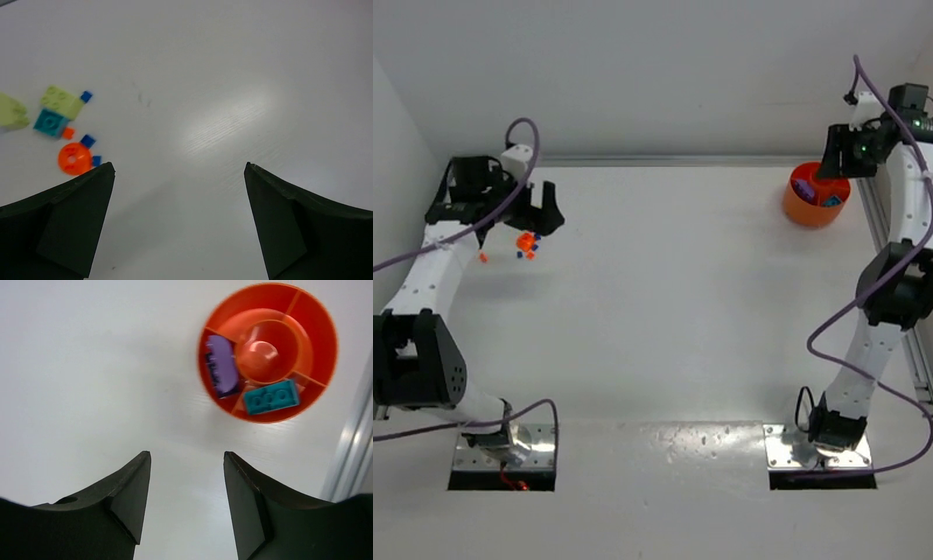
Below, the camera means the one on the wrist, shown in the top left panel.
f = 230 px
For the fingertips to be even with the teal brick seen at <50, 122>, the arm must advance 0.140 metres.
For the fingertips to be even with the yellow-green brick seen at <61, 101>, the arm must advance 0.163 metres.
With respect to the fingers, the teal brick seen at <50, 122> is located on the left.
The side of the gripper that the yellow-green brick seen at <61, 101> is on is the left.
